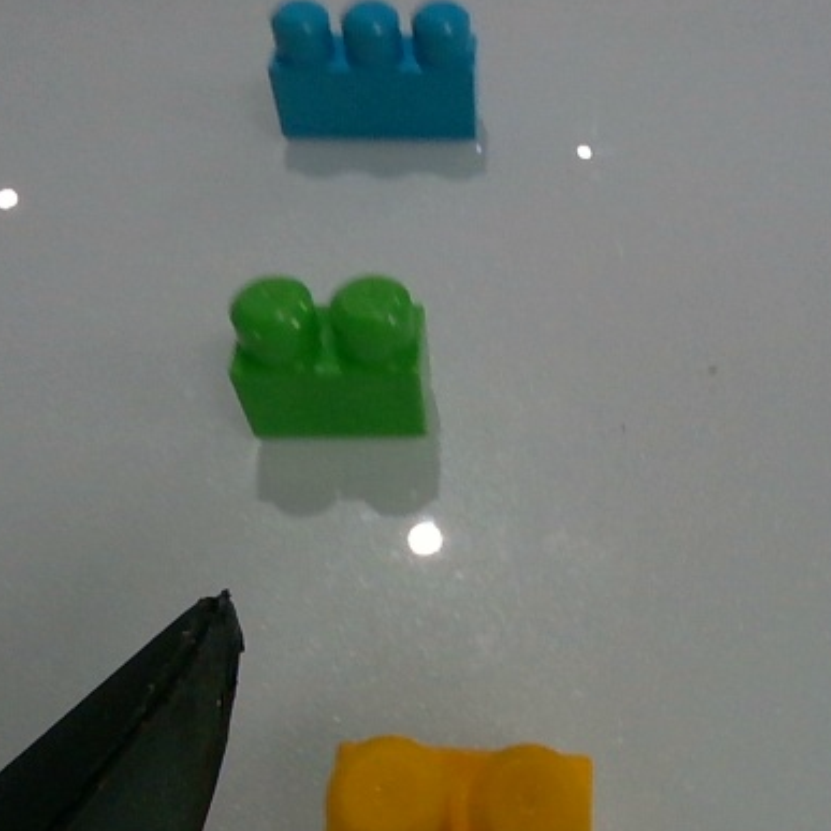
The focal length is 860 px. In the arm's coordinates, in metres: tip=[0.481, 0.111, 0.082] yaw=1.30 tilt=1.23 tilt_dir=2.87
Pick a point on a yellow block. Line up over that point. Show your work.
Yellow block: pixel (460, 817)
Where the gripper would land: (512, 822)
Error right in the image ≈ -0.011 m
Error up in the image ≈ 0.003 m
Image right, in the arm's axes = (cos(yaw), sin(yaw)) = (cos(1.30), sin(1.30)) = (0.267, 0.964)
Image up, in the arm's axes = (-sin(yaw), cos(yaw)) = (-0.964, 0.267)
Move = error right × image right + error up × image up = -0.011 × (0.267, 0.964) + 0.003 × (-0.964, 0.267) = (-0.006, -0.010) m
Target = tip + move = (0.481, 0.111) + (-0.006, -0.010) = (0.475, 0.101) m
Distance to move = √((-0.006)² + (-0.010)²) = 0.012 m
Lined up already (within 0.02 m)? 0.012 < 0.02, so yes
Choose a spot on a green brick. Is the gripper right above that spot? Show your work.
Green brick: pixel (329, 361)
Where the gripper would land: (512, 822)
Error right in the image ≈ -0.058 m
Error up in the image ≈ 0.145 m
Image right, in the arm's axes = (cos(yaw), sin(yaw)) = (cos(1.30), sin(1.30)) = (0.267, 0.964)
Image up, in the arm's axes = (-sin(yaw), cos(yaw)) = (-0.964, 0.267)
Move = error right × image right + error up × image up = -0.058 × (0.267, 0.964) + 0.145 × (-0.964, 0.267) = (-0.155, -0.017) m
Target = tip + move = (0.481, 0.111) + (-0.155, -0.017) = (0.326, 0.094) m
Distance to move = √((-0.155)² + (-0.017)²) = 0.156 m
Lined up (within 0.02 m)? 0.156 ≥ 0.02, so no
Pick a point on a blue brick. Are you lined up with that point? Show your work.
Blue brick: pixel (372, 69)
Where the gripper would land: (512, 822)
Error right in the image ≈ -0.059 m
Error up in the image ≈ 0.322 m
Image right, in the arm's axes = (cos(yaw), sin(yaw)) = (cos(1.30), sin(1.30)) = (0.267, 0.964)
Image up, in the arm's axes = (-sin(yaw), cos(yaw)) = (-0.964, 0.267)
Move = error right × image right + error up × image up = -0.059 × (0.267, 0.964) + 0.322 × (-0.964, 0.267) = (-0.326, 0.029) m
Target = tip + move = (0.481, 0.111) + (-0.326, 0.029) = (0.155, 0.140) m
Distance to move = √((-0.326)² + 0.029²) = 0.327 m
Lined up (within 0.02 m)? 0.327 ≥ 0.02, so no
